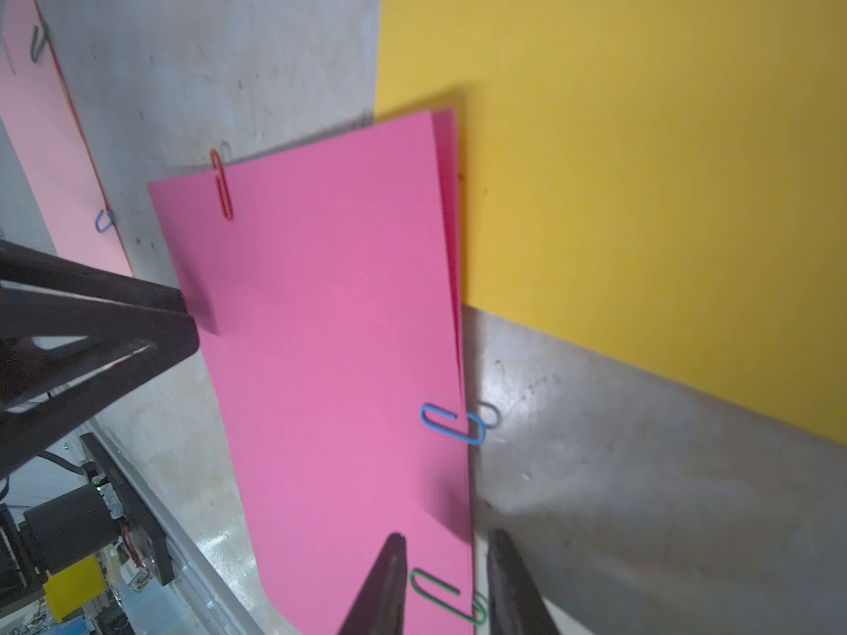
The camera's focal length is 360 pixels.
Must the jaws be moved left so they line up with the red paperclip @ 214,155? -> Yes.
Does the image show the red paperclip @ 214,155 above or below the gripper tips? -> Above.
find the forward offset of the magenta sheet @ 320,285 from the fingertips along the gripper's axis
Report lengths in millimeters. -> Approx. 41mm.
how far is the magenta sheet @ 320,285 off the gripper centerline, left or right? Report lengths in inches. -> Left by 1.6in.
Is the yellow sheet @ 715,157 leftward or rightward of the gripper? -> Right.
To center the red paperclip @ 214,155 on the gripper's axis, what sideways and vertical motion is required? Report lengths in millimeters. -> Left by 81mm, then up by 86mm.
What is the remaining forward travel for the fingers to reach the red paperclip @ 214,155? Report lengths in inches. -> Approx. 2.8in.
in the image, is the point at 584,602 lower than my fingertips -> Yes.
